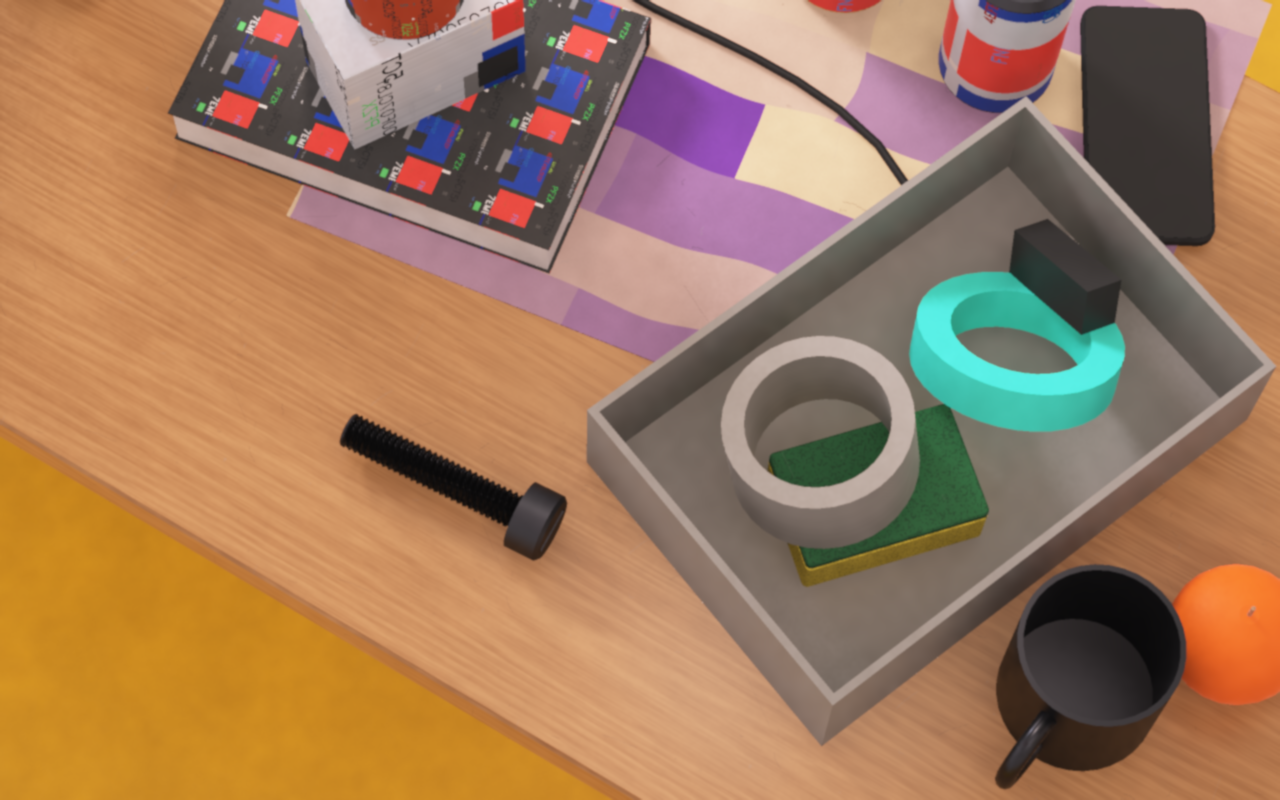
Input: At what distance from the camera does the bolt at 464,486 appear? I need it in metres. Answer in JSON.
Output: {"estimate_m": 1.59}
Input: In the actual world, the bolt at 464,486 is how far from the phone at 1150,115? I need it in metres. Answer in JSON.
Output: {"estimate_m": 0.45}
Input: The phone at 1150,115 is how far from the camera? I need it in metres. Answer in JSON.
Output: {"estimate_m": 1.70}
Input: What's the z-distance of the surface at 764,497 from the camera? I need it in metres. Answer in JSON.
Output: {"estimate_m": 1.53}
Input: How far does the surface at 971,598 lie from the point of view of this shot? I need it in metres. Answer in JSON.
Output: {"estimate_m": 1.52}
